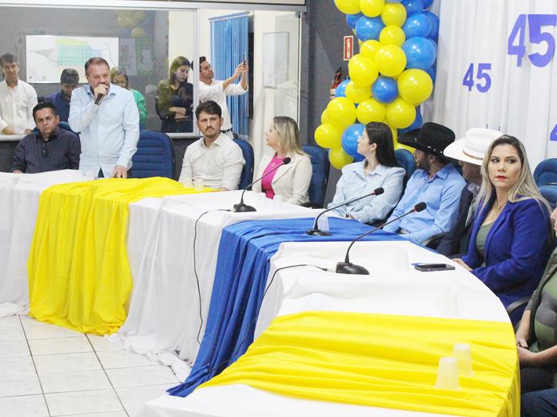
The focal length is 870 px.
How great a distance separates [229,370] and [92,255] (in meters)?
2.90

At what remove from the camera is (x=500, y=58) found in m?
4.97

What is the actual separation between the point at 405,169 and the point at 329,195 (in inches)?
94.2

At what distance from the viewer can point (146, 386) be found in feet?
13.2

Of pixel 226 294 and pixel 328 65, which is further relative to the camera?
pixel 328 65

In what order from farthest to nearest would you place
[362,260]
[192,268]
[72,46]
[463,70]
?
[72,46] → [463,70] → [192,268] → [362,260]

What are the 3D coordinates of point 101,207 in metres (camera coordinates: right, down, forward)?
(-0.97, 0.00, 4.78)

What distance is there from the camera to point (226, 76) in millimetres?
7854

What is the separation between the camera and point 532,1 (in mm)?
4612

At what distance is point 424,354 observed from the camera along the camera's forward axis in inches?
83.0

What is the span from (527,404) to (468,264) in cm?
127

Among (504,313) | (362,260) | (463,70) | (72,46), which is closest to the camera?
(504,313)

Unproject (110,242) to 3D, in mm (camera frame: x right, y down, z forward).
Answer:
(-900, 185, 4699)

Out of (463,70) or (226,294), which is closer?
(226,294)

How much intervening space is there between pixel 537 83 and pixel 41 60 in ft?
14.1

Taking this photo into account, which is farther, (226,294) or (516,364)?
(226,294)

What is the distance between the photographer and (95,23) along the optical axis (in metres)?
7.32

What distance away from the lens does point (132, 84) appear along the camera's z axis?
752 cm

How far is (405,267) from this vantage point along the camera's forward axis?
10.2 feet

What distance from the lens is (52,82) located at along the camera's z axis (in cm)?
730

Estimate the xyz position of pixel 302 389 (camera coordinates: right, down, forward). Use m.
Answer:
(0.05, 0.39, 1.89)

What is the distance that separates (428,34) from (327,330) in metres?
3.69

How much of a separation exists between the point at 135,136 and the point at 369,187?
190cm
